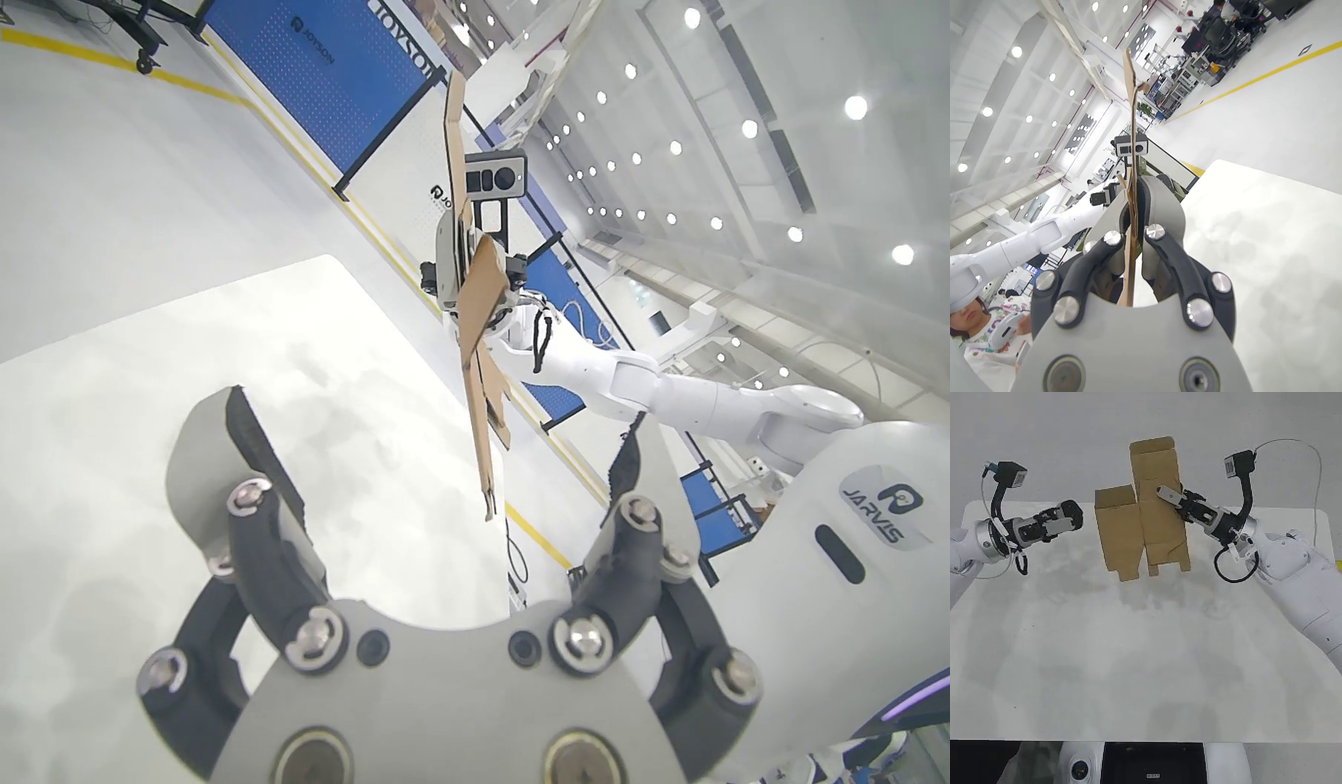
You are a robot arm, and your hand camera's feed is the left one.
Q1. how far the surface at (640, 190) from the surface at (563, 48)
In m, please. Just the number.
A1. 2.844

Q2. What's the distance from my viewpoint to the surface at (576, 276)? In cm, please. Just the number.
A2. 301.0

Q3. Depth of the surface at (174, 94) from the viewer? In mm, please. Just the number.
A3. 1719

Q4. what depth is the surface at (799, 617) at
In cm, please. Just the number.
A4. 34.6

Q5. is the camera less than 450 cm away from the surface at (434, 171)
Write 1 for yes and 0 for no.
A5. 1

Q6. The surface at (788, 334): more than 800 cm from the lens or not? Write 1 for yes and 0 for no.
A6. 0

